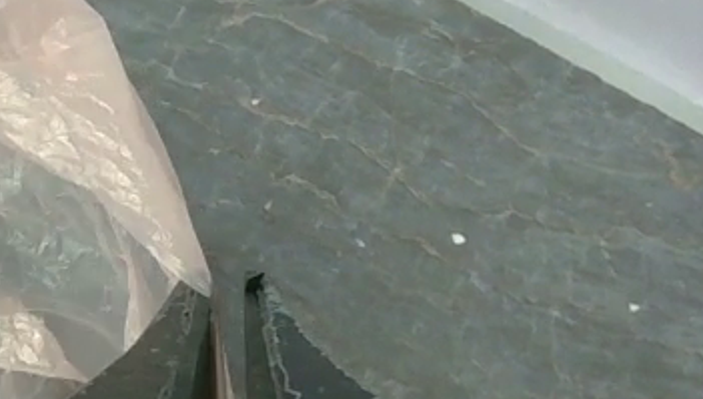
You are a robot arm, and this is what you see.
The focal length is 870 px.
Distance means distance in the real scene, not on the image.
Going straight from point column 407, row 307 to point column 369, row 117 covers 5.2 in.
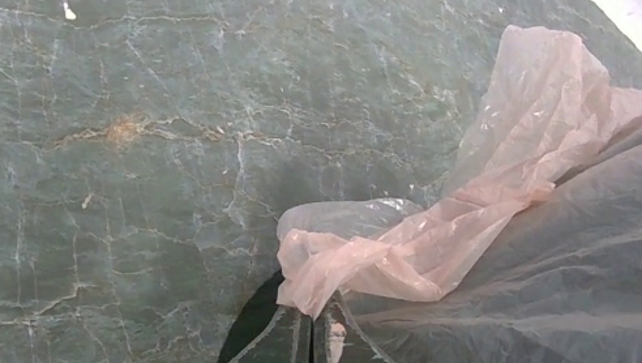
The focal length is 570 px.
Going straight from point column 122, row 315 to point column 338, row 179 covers 5.9 in.
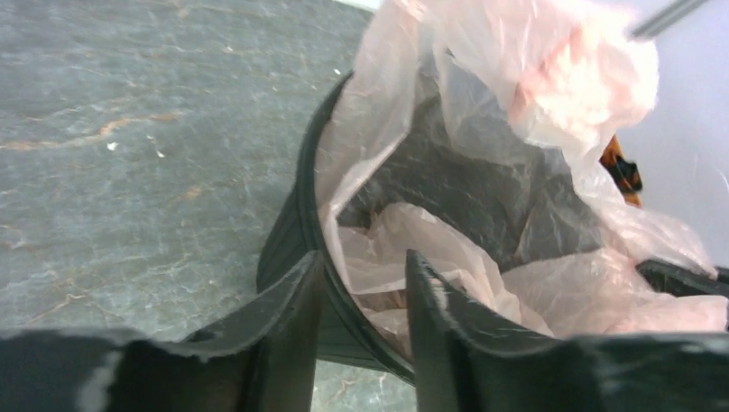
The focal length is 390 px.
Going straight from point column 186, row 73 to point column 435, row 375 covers 20.3 in.
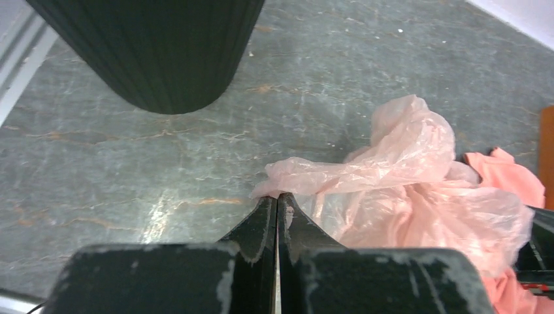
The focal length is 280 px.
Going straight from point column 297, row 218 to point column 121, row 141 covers 12.9 in.
